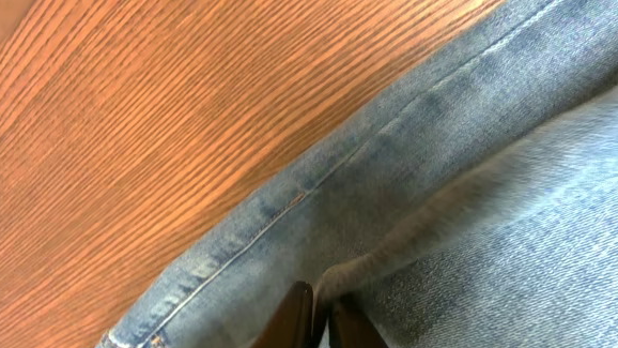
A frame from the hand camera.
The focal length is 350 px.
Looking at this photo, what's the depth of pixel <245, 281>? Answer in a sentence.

The depth of pixel <245, 281> is 0.195 m.

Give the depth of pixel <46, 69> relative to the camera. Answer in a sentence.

Pixel <46, 69> has a depth from the camera of 0.237 m.

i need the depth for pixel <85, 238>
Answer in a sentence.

The range from the camera to pixel <85, 238> is 0.249 m.

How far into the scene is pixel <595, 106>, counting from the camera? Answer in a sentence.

The range from the camera to pixel <595, 106> is 0.122 m.

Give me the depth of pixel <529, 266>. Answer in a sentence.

Pixel <529, 266> lies at roughly 0.135 m from the camera.

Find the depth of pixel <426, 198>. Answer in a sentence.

Pixel <426, 198> lies at roughly 0.152 m from the camera.

